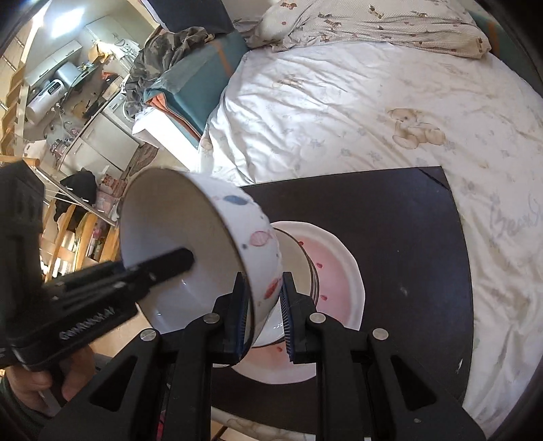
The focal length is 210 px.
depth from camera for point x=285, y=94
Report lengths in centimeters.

49.1

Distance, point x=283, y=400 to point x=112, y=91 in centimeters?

327.7

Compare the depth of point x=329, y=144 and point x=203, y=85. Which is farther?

point x=203, y=85

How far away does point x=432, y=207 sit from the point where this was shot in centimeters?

23.0

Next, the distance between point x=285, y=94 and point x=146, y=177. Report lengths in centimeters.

52.9

